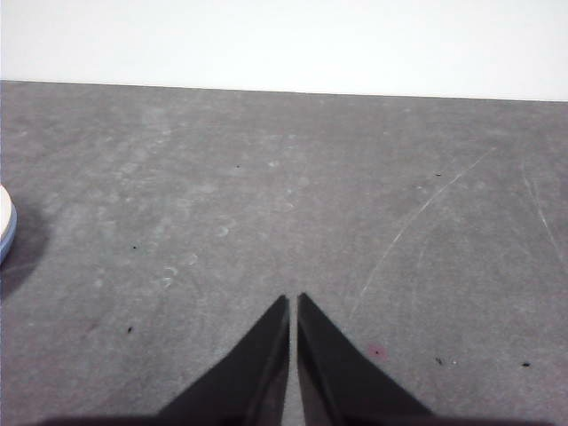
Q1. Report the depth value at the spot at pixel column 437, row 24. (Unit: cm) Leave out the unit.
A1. 62.8

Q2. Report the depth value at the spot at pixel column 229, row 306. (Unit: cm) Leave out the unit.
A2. 28.0

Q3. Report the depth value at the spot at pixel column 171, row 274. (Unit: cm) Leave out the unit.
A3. 30.5

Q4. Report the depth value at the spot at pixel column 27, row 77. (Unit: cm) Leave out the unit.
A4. 71.0

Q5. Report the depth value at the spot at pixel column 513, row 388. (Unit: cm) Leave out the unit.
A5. 23.3

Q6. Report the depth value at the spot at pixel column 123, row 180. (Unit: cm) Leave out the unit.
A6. 42.8

